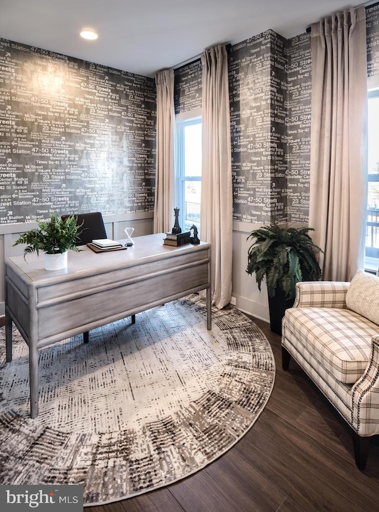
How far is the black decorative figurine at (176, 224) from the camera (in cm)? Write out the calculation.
Endpoints: (176, 207), (176, 234)
True size ≈ 23.0 cm
Size in the image = 234 − 207 = 27 px
Focal length ≈ 330 px
Depth = focal length × true size ÷ size in the image = 330 × 23.0 ÷ 27 = 281.1 cm
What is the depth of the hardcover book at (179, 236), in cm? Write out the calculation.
Endpoints: (165, 237), (190, 234)
True size ≈ 20.9 cm
Size in the image = √((190 − 165)² + (237 − 234)²) = 25 px
Depth = focal length × true size ÷ size in the image = 330 × 20.9 ÷ 25 = 275.9 cm
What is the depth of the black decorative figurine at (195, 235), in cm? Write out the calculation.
Endpoints: (193, 224), (195, 245)
True size ≈ 18.1 cm
Size in the image = √((195 − 193)² + (245 − 224)²) = 21 px
Depth = focal length × true size ÷ size in the image = 330 × 18.1 ÷ 21 = 284.4 cm
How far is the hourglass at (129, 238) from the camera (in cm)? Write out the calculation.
Endpoints: (129, 227), (129, 247)
True size ≈ 16.1 cm
Size in the image = 247 − 227 = 20 px
Depth = focal length × true size ÷ size in the image = 330 × 16.1 ÷ 20 = 265.7 cm
